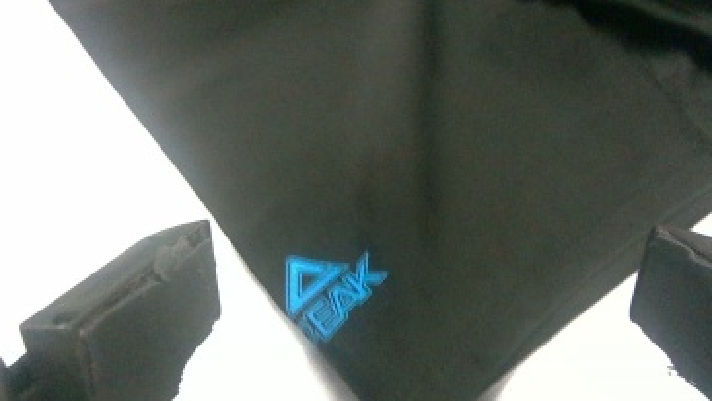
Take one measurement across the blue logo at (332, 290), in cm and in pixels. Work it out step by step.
Physical span ~ 2.4 cm
Opposite edges: (297, 257), (352, 309)
Span in pixels = sqrt((352 - 297)**2 + (309 - 257)**2) = 76 px
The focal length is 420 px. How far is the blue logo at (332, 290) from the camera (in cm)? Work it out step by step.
Distance from the camera = focal length * physical span / span in pixels = 420 * 2.4 / 76 = 13.3 cm
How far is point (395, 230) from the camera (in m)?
0.140
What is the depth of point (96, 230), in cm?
13.9
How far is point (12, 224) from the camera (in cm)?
13.9
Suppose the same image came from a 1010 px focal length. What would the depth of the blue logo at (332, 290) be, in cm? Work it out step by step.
Distance from the camera = focal length * physical span / span in pixels = 1010 * 2.4 / 76 = 31.9 cm
